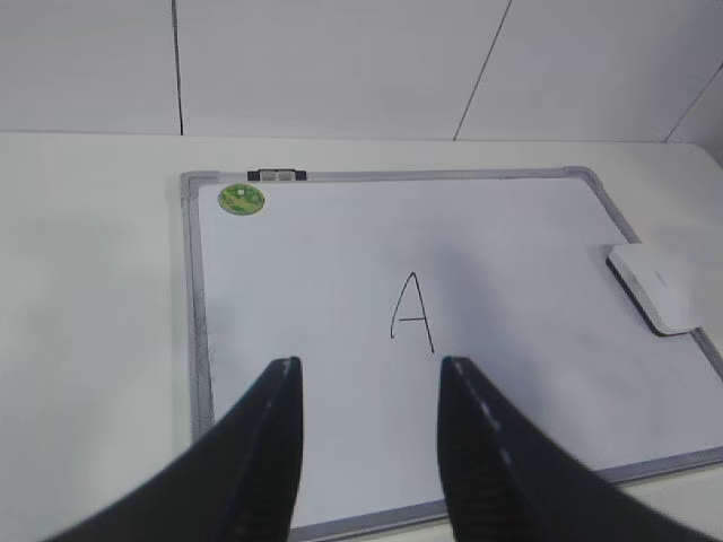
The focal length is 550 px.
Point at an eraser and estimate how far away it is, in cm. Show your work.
Pixel: (662, 288)
Edges: (631, 244), (691, 331)
Apparent size = √((691 − 631)² + (331 − 244)²) = 106 px
Actual size ≈ 13.0 cm
Depth = focal length × actual size / apparent size = 550 × 13.0 / 106 = 67.5 cm
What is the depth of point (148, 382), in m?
0.522
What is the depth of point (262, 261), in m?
0.634
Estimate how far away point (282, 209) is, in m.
0.692
